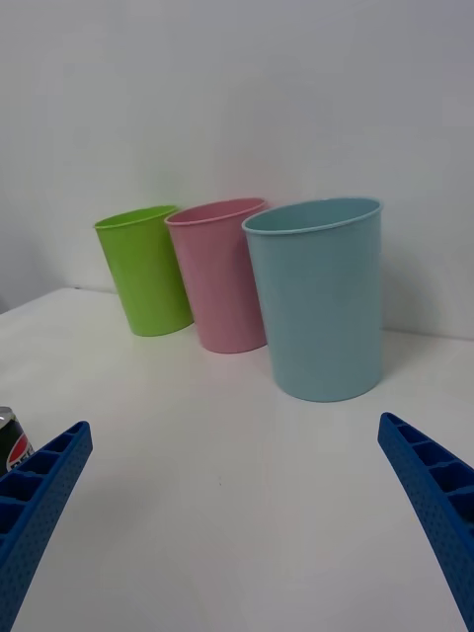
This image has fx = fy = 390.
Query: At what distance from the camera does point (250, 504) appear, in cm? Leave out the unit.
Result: 37.1
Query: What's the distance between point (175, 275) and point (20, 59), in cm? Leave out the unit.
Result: 61.6
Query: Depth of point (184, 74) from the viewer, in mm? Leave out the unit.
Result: 631
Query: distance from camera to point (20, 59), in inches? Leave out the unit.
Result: 33.2
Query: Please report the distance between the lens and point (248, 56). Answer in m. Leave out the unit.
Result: 0.558
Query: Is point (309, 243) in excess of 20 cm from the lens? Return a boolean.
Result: True
